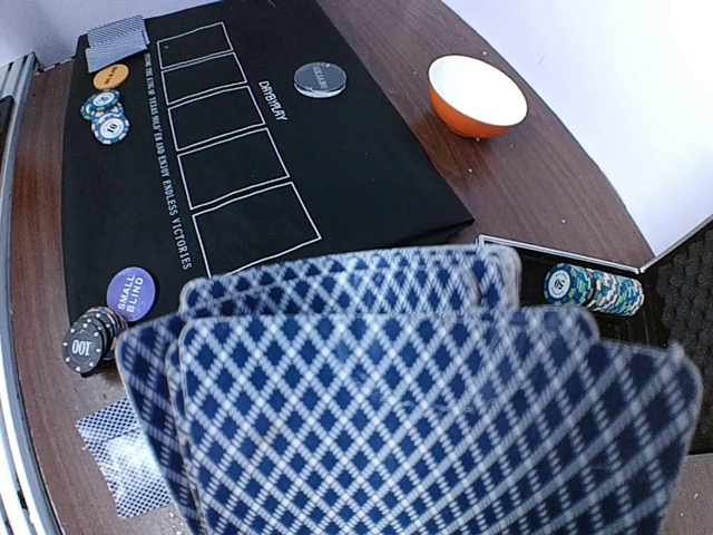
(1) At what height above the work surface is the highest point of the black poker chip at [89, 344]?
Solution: Its top is 3.5 cm up.
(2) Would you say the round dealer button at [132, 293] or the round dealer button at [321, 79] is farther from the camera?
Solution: The round dealer button at [321, 79] is the more distant one.
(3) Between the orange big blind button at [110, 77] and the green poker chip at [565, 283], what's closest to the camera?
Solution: I'd say the green poker chip.
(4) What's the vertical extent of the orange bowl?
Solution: Its top is 5.4 cm up.
